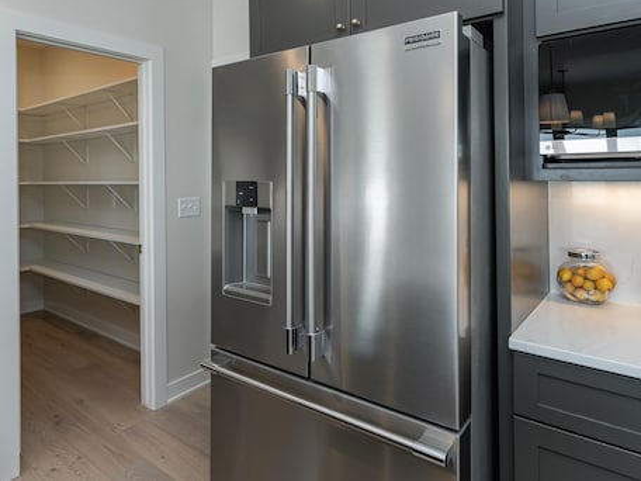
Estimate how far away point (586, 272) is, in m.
1.77
